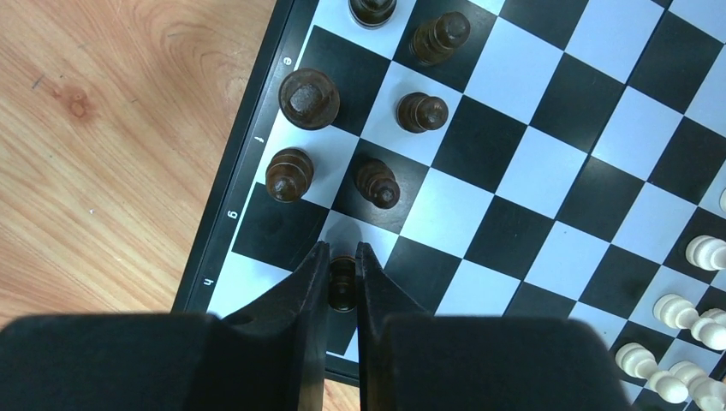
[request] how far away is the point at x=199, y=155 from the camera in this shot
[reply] 15.7 cm
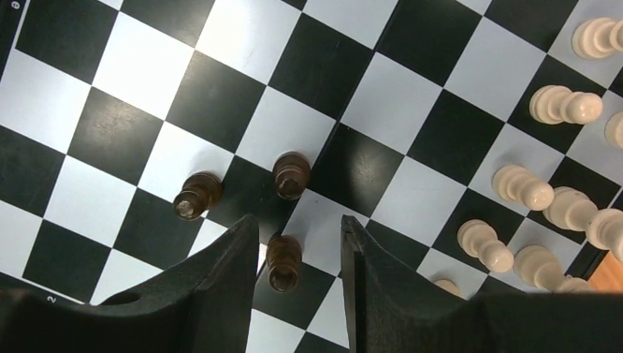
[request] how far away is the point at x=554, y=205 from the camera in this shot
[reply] 17.0 cm
